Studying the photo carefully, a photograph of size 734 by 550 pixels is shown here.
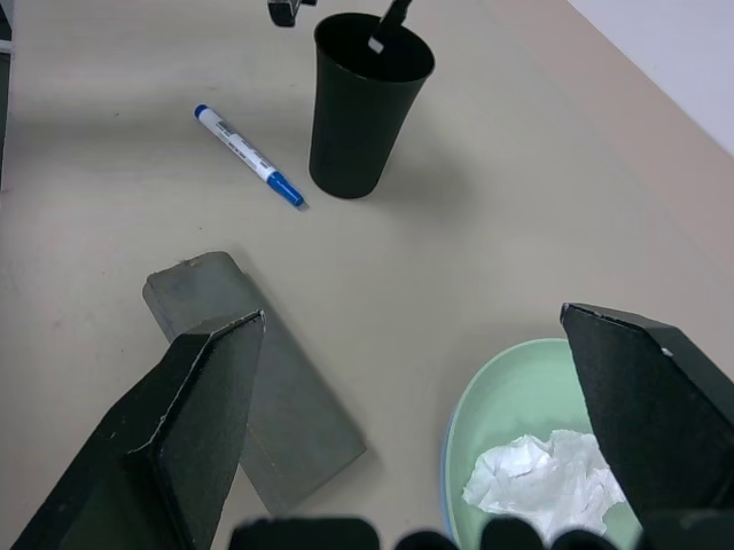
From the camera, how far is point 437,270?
345 millimetres

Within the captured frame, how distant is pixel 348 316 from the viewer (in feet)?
0.996

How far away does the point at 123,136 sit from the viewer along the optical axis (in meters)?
0.344

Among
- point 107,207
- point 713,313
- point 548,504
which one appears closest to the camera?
point 548,504

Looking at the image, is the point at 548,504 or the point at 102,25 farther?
the point at 102,25

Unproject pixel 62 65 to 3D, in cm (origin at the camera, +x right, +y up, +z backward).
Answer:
(-24.7, 17.5, -37.0)

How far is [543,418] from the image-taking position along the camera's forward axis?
0.284m

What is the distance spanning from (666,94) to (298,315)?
2.059 feet

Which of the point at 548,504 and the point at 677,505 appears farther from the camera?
the point at 548,504

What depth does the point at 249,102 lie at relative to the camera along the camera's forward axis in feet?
1.297

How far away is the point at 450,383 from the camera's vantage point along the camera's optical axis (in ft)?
0.968

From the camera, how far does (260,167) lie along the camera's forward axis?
34.4cm

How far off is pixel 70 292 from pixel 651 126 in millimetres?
640

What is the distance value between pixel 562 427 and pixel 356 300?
15.5 cm

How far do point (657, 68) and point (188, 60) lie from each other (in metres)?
0.630

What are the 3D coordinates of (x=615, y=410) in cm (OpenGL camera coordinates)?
(4.7, -2.5, -8.3)

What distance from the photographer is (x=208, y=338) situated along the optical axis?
80 millimetres

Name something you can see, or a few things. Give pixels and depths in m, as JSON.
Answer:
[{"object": "crumpled white tissue", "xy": [549, 477], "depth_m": 0.256}]
